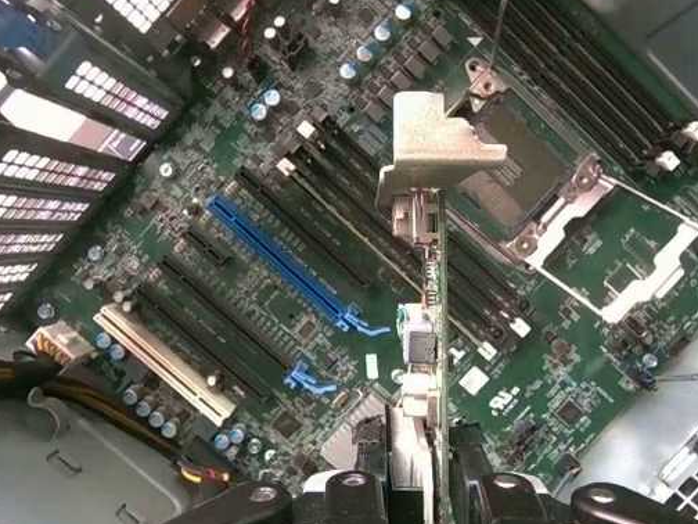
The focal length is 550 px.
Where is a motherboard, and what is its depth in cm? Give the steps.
Pixel: (236, 289)
Edge pixels: (191, 58), (610, 421)
Size in the image = sqrt((610 - 191)^2 + (421 - 58)^2) = 554 px
Physical size ≈ 29.6 cm
Depth = focal length * physical size / size in the image = 550 * 29.6 / 554 = 29.4 cm
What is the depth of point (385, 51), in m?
0.282
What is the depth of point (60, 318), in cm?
28.9
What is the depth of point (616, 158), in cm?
28.9
